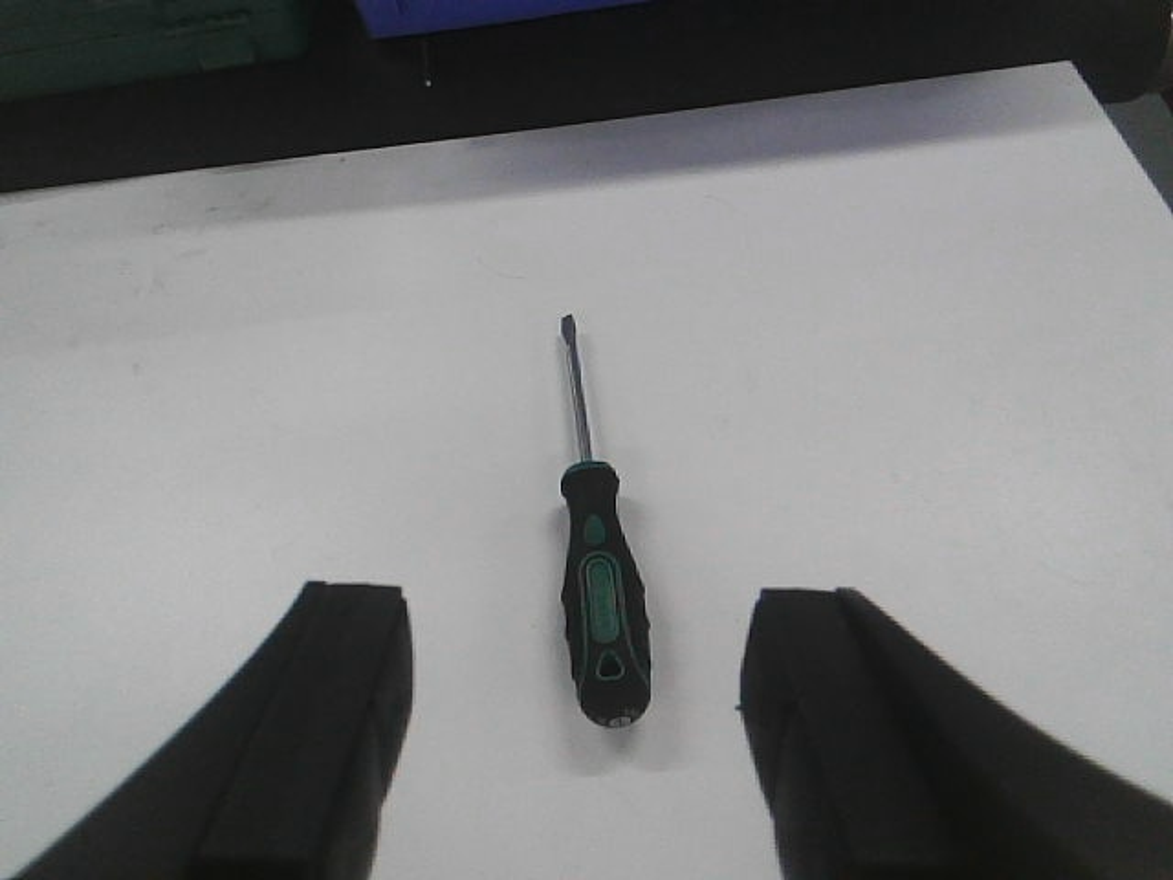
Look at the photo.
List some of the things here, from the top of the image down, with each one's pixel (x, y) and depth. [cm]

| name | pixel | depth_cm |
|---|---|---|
| dark green plastic box | [46, 46] | 57.3 |
| black green screwdriver | [603, 593] | 33.4 |

